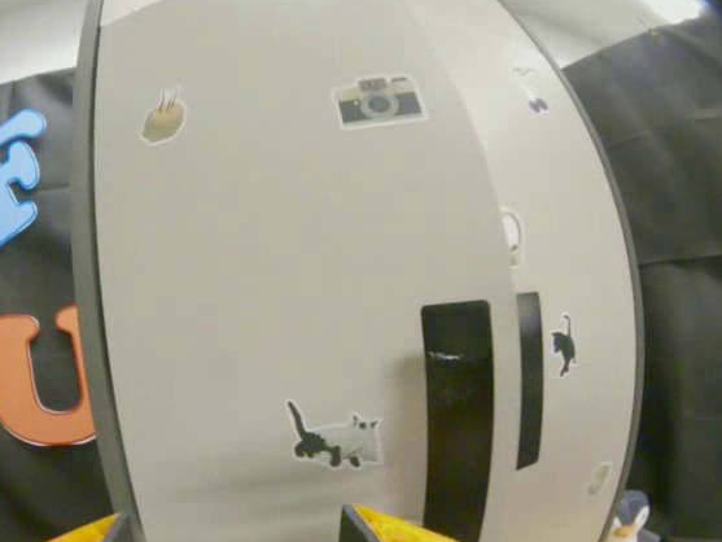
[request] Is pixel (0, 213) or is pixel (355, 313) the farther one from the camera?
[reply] pixel (0, 213)
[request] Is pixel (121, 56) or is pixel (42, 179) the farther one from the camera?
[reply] pixel (42, 179)
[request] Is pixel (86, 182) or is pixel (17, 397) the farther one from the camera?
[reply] pixel (17, 397)
